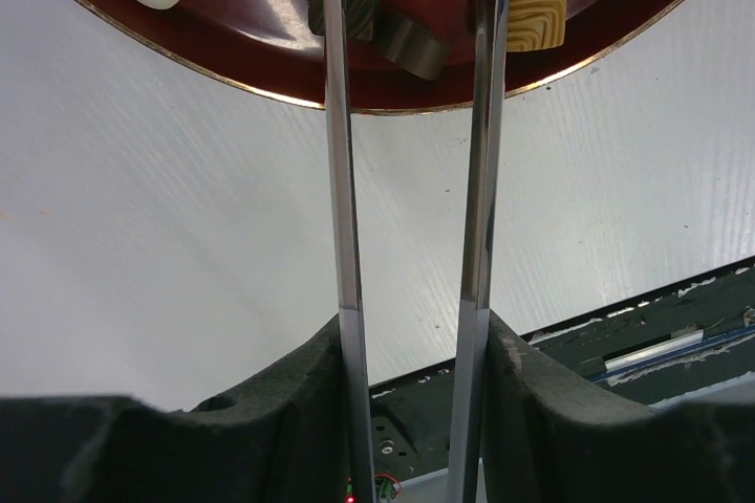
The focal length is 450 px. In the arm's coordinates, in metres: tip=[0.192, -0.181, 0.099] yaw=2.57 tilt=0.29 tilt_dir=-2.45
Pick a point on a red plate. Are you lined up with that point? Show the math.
Red plate: at (243, 41)
Where the gripper would land: (400, 185)
Offset right in the picture ≈ -0.058 m
Offset up in the picture ≈ 0.068 m
Picture right, in the arm's axes = (cos(yaw), sin(yaw)) = (cos(2.57), sin(2.57)) = (-0.841, 0.541)
Picture up, in the arm's axes = (-sin(yaw), cos(yaw)) = (-0.541, -0.841)
Move = offset right × picture right + offset up × picture up = -0.058 × (-0.841, 0.541) + 0.068 × (-0.541, -0.841) = (0.012, -0.089) m
Target = tip + move = (0.192, -0.181) + (0.012, -0.089) = (0.204, -0.270) m
Distance to move = √(0.012² + (-0.089)²) = 0.090 m
Lined up (within 0.02 m)? 0.090 ≥ 0.02, so no
